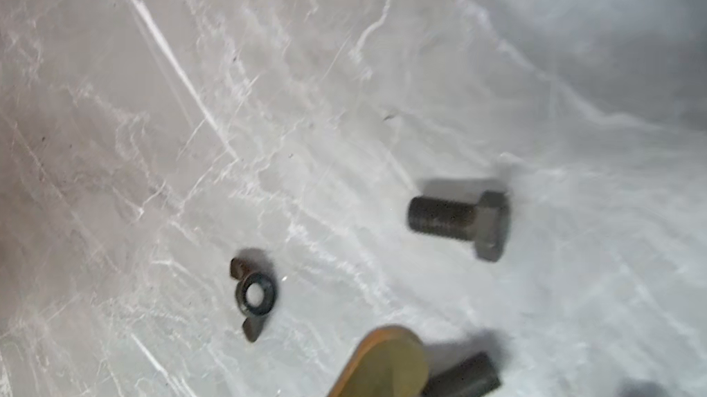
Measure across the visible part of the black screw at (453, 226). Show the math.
Real size ≈ 4.2 cm
Opposite edges: (408, 226), (508, 226)
Size in the image = 508 − 408 = 100 px
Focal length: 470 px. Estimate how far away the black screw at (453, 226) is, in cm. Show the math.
Depth = focal length × real size / size in the image = 470 × 4.2 / 100 = 19.7 cm
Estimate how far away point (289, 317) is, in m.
0.23
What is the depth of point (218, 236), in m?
0.25
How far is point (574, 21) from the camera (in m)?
0.20
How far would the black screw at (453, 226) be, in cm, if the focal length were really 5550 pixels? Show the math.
Depth = focal length × real size / size in the image = 5550 × 4.2 / 100 = 233.1 cm
